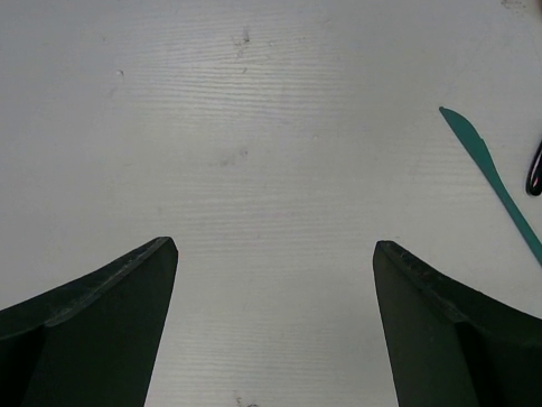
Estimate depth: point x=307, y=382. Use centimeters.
Approximately 32.8 cm.
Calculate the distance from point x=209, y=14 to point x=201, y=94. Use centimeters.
Just about 5.9 cm.
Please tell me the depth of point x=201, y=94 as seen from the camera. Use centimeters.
About 32.3 cm.
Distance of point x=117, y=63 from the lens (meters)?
It's about 0.326 m away.
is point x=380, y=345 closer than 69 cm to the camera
Yes
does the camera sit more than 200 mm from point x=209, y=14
Yes
